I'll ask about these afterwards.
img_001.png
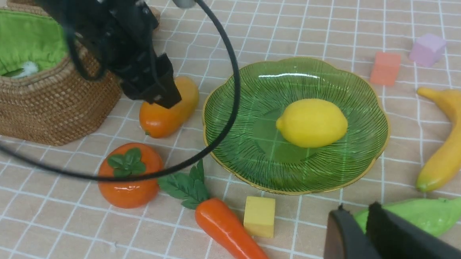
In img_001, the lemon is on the right.
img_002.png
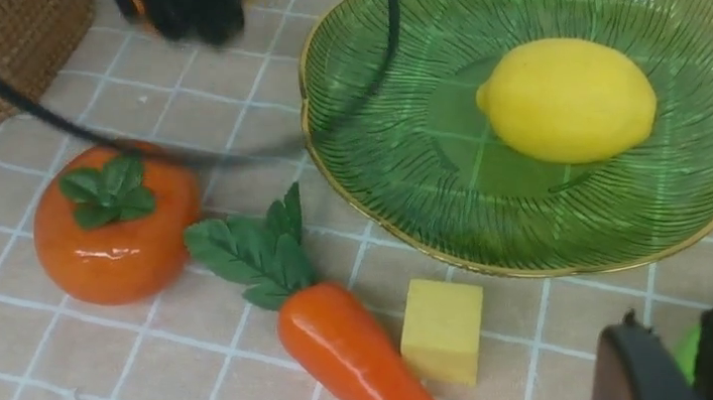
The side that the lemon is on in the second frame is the right.
